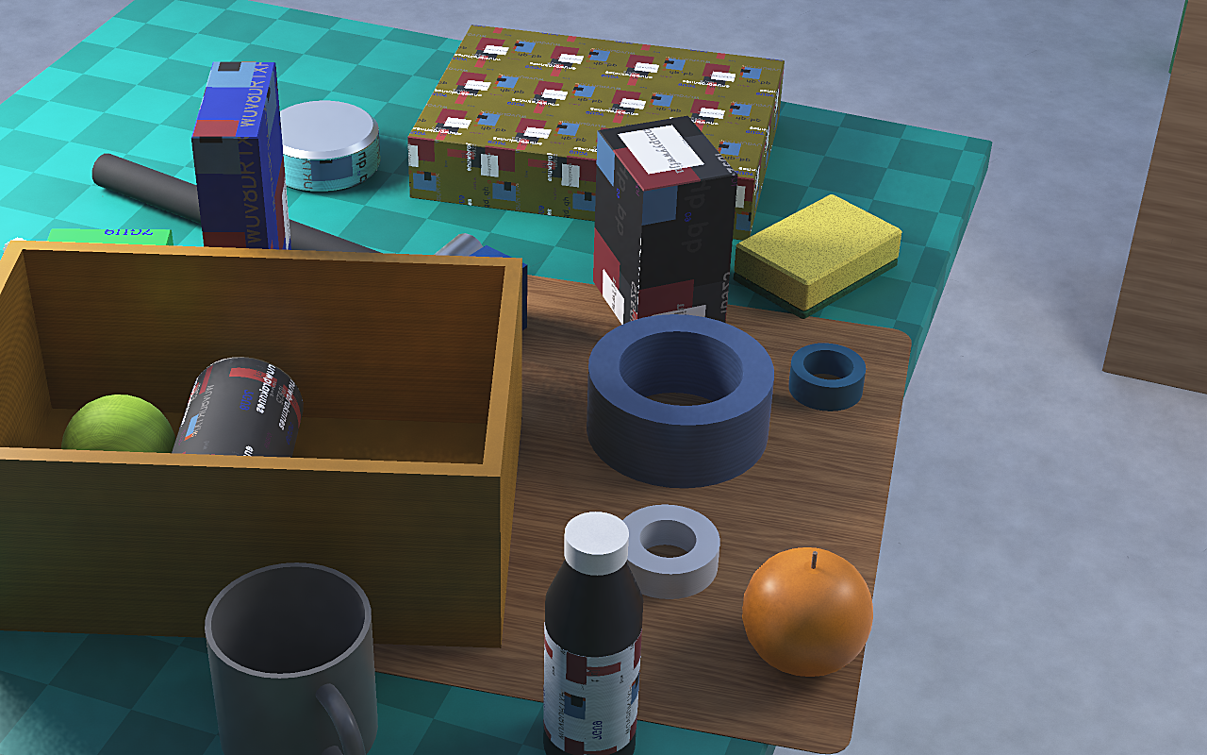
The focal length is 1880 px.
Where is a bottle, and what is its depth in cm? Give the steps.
Position in the image: (592, 643)
Opposite edges: (545, 632), (641, 634)
Apparent size = √((641 − 545)² + (634 − 632)²) = 96 px
Real size ≈ 4.6 cm
Depth = focal length × real size ÷ apparent size = 1880 × 4.6 ÷ 96 = 90.1 cm
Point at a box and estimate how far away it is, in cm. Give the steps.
Position in the image: (663, 221)
Opposite edges: (662, 315), (668, 119)
Apparent size = √((668 − 662)² + (315 − 119)²) = 196 px
Real size ≈ 12.8 cm
Depth = focal length × real size ÷ apparent size = 1880 × 12.8 ÷ 196 = 122.8 cm
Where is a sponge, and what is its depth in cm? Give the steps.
Position in the image: (817, 256)
Opposite edges: (753, 290), (883, 221)
Apparent size = √((883 − 753)² + (290 − 221)²) = 147 px
Real size ≈ 10.7 cm
Depth = focal length × real size ÷ apparent size = 1880 × 10.7 ÷ 147 = 136.8 cm
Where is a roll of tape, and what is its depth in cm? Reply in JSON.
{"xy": [676, 533], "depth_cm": 107.5}
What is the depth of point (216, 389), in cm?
107.7
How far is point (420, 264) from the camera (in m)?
1.093
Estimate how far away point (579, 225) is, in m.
1.357
